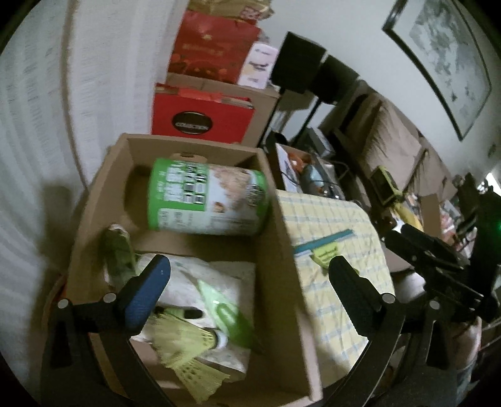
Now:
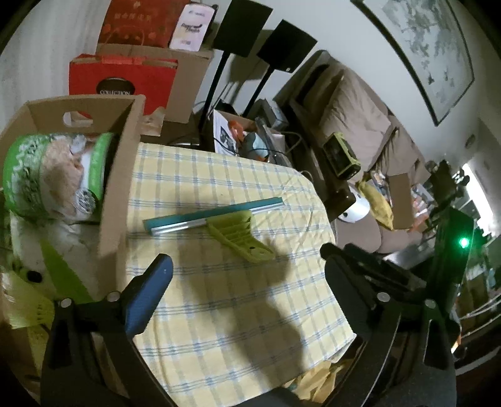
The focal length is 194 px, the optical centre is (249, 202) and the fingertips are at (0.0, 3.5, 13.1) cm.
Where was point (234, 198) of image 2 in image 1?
[323, 232]
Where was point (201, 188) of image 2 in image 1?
[301, 225]
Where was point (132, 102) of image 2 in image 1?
[254, 154]
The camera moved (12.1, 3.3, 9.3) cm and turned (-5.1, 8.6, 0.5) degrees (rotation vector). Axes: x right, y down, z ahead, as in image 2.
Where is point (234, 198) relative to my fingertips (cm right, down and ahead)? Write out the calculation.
In image 1: (323, 232)
Lens distortion: too large to triangulate
Depth by eye ≈ 31.2 cm
Right of the camera = (x - centre x) · depth / focal length = (234 - 249) · 31.2 / 194 = -2.4 cm
Down from the camera = (y - centre y) · depth / focal length = (198 - 202) · 31.2 / 194 = -0.6 cm
Offset = (right, down, depth) - fingertips = (-2.4, -0.6, 31.2) - (0.0, 3.5, 13.1) = (-2.4, -4.1, 18.1) cm
Between the fingers? no
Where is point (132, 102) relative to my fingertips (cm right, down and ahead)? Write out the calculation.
In image 1: (254, 154)
Lens distortion: too large to triangulate
Depth by eye ≈ 20.3 cm
Right of the camera ≈ -15.9 cm
Down from the camera ≈ -13.7 cm
Offset = (right, down, depth) - fingertips = (-15.9, -13.7, 20.3) - (0.0, 3.5, 13.1) = (-15.9, -17.2, 7.2) cm
Between the fingers? no
